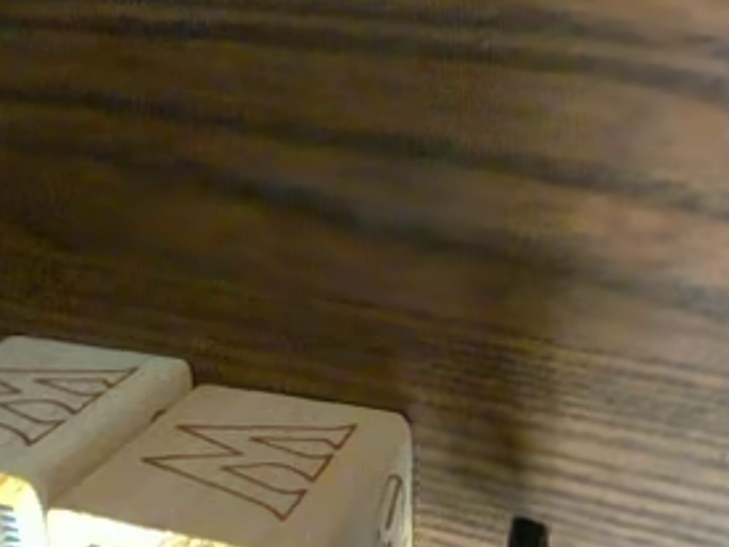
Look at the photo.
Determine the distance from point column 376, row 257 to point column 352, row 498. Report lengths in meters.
About 0.028 m.
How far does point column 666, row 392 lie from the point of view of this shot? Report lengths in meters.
About 0.094 m.
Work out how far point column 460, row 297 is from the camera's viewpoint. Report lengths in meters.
About 0.099 m.
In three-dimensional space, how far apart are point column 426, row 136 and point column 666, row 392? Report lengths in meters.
About 0.039 m.
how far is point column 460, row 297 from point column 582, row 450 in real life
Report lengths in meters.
About 0.023 m.
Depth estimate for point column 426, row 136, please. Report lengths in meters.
About 0.095 m.
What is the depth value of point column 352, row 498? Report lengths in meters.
About 0.090 m.
